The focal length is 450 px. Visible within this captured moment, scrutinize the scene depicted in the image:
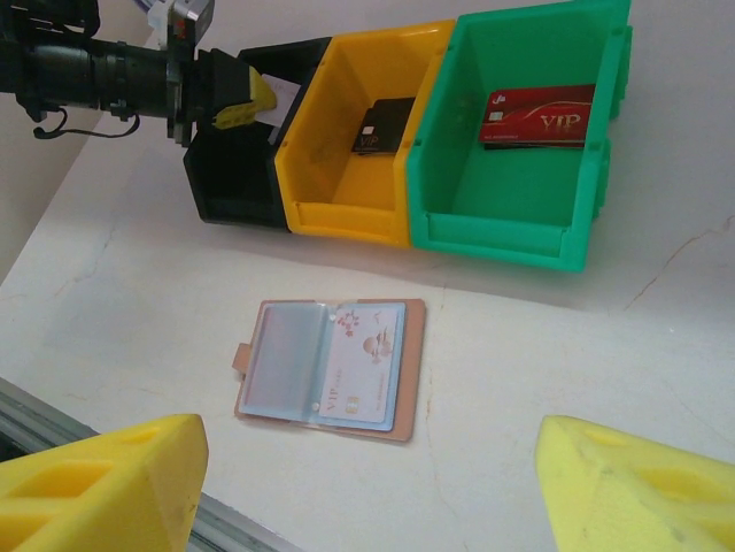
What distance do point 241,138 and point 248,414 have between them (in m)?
0.28

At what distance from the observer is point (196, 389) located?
0.41 m

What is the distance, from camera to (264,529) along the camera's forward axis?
331 mm

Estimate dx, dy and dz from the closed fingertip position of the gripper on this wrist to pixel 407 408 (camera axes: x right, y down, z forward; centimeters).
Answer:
(2.8, 6.0, 22.4)

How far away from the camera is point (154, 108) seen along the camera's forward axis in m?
0.39

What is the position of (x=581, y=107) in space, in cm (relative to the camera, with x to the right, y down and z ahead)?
(16.4, -12.8, 34.0)

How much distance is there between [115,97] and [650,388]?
1.468 feet

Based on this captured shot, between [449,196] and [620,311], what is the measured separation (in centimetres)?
14.7

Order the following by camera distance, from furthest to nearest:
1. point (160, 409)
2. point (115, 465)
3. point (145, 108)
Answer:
1. point (160, 409)
2. point (145, 108)
3. point (115, 465)

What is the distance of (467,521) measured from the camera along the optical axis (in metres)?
0.28

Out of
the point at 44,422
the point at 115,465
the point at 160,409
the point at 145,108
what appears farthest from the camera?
the point at 44,422

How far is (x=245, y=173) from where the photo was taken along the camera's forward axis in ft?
1.59

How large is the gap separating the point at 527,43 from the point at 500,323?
212 mm

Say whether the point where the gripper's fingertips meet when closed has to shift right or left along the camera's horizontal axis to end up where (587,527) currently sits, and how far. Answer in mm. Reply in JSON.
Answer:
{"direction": "right", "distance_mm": 35}

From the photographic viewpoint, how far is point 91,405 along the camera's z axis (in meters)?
0.47

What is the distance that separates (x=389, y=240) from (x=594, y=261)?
0.477 ft

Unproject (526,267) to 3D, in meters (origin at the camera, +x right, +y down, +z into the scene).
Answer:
(0.117, -0.006, 0.326)

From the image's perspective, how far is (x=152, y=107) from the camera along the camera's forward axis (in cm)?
38.7

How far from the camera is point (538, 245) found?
292 millimetres

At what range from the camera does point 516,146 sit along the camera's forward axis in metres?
0.36

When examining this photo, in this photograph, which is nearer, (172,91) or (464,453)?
(464,453)

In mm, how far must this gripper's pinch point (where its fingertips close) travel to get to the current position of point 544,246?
232

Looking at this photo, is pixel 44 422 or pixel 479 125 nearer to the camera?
pixel 479 125

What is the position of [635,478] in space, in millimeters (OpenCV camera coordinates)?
(40, 30, 66)

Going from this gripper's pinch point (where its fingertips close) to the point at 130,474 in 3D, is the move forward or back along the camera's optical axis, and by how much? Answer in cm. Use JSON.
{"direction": "back", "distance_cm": 2.7}

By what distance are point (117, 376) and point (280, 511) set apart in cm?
24.7

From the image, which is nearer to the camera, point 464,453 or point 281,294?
point 464,453
